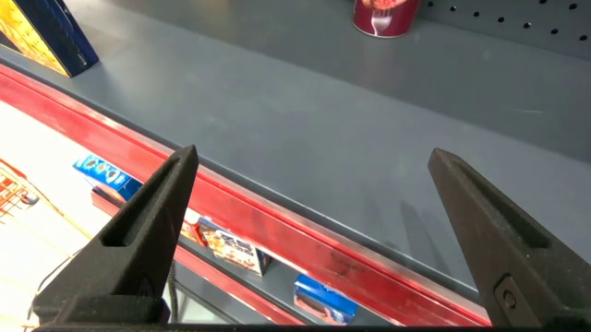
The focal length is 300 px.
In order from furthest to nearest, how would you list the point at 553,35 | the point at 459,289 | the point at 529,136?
1. the point at 553,35
2. the point at 529,136
3. the point at 459,289

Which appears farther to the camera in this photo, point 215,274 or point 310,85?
point 215,274

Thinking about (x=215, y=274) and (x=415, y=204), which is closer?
(x=415, y=204)

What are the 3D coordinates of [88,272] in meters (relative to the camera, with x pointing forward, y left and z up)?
(0.067, 0.045, -0.024)

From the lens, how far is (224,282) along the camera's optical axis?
0.552 metres

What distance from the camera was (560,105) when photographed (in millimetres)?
240

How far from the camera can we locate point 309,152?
199mm

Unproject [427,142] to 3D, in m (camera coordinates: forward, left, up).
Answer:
(0.210, -0.093, 0.016)

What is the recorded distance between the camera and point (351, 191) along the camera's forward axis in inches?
7.29

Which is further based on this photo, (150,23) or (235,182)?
(150,23)

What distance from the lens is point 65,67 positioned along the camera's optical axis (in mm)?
228

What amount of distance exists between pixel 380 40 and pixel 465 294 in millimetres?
226

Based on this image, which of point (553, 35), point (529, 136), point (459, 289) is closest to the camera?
point (459, 289)

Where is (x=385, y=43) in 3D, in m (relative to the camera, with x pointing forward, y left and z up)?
(0.282, -0.086, 0.113)

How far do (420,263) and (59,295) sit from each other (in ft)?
0.512

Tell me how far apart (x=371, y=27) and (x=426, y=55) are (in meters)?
0.065

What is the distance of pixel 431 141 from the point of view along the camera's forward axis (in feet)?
0.694

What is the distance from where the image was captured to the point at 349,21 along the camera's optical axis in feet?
0.985

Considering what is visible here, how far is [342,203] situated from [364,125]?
0.064m

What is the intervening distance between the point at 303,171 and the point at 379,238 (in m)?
0.060

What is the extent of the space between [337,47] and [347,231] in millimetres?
174

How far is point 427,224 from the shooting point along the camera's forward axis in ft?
0.573

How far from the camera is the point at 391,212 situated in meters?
0.178
